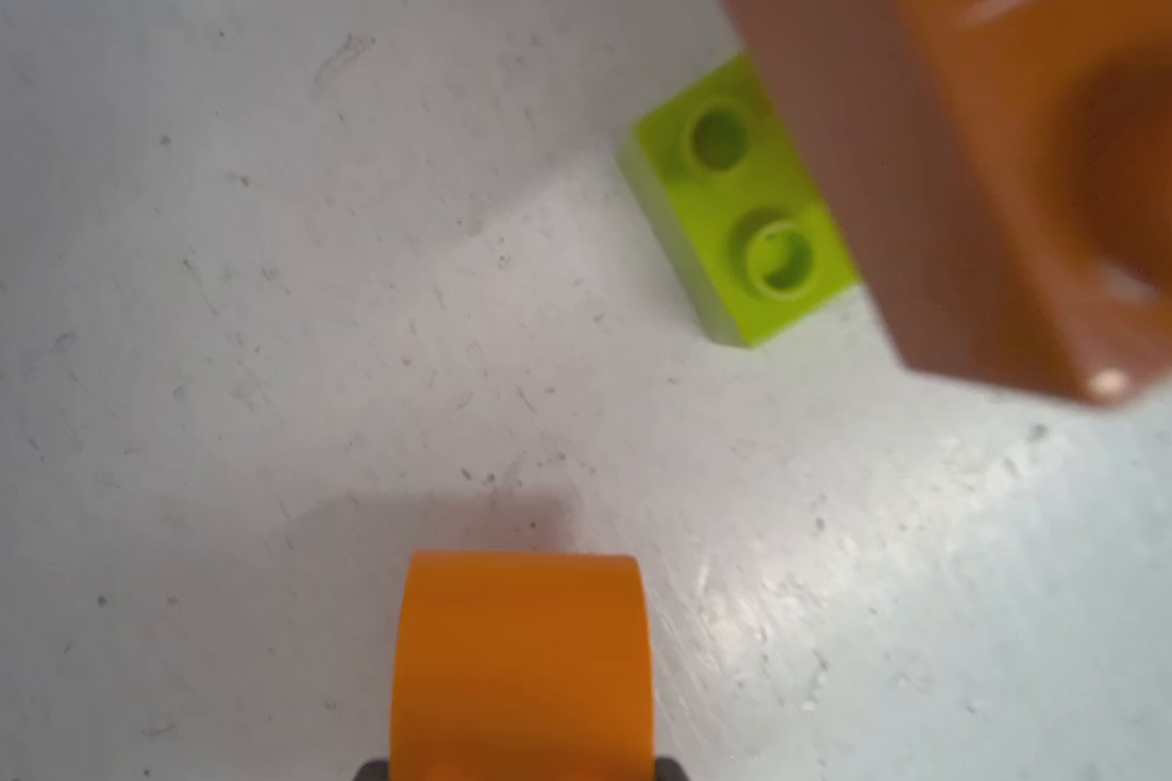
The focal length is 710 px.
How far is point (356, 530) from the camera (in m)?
0.115
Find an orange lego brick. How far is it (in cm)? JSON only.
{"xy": [523, 687], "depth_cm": 8.1}
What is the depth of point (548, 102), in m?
0.107
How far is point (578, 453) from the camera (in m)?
0.112
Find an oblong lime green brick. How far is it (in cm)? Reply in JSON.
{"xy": [708, 160], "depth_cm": 9.0}
